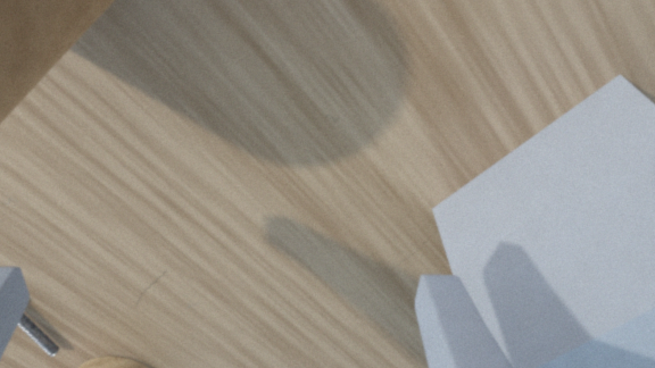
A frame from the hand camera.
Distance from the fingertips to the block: 74 mm.
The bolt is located 119 mm from the end effector's fingertips.
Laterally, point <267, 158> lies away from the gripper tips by 6 mm to the right.
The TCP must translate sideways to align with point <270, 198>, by 6 mm to the right.
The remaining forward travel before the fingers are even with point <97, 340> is 57 mm.
